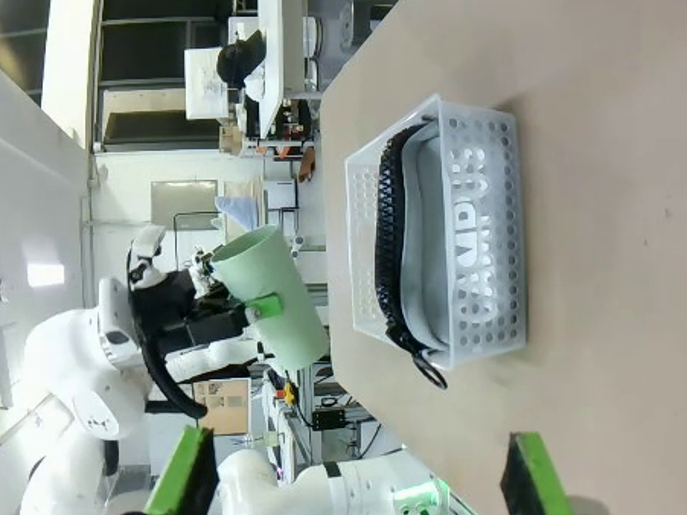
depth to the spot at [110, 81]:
496.5cm
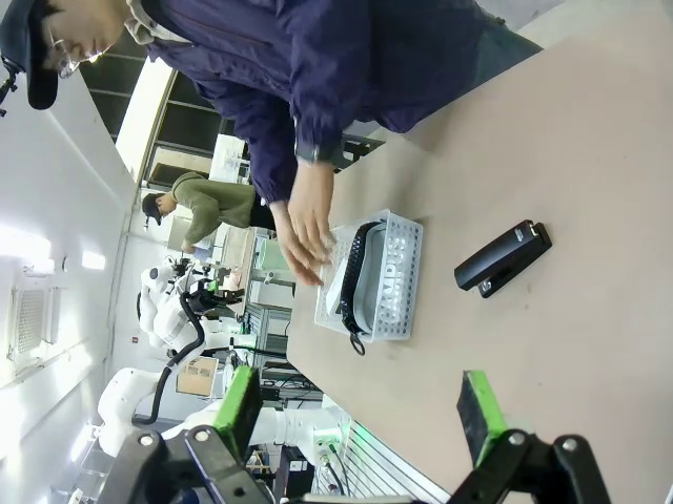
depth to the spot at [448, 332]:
57.4cm
